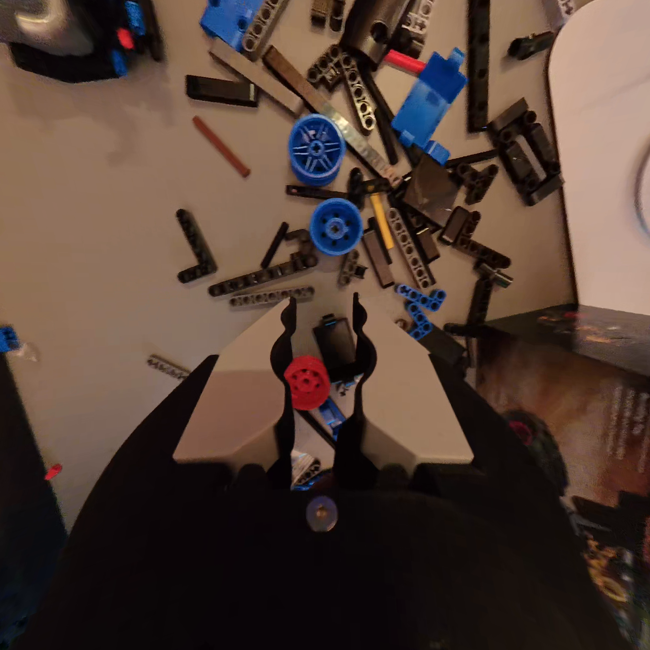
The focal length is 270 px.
Relative to the camera, the spot at pixel (212, 443) sits at a depth of 2.6 inches.
The spot at pixel (390, 63) sits 6.1 inches from the camera.
Between the spot at pixel (559, 452) and the spot at pixel (459, 171), the one that comes first in depth is the spot at pixel (559, 452).
A string stretched from the spot at pixel (559, 452) to the spot at pixel (212, 443) would measure 6.2 inches.
The range from the camera to the spot at pixel (465, 429) is 2.7 inches.
The real-world distance between the spot at pixel (465, 429) and the spot at pixel (390, 63) is approximately 7.7 inches.
Seen from the camera, the spot at pixel (545, 203) lies at a depth of 6.9 inches.
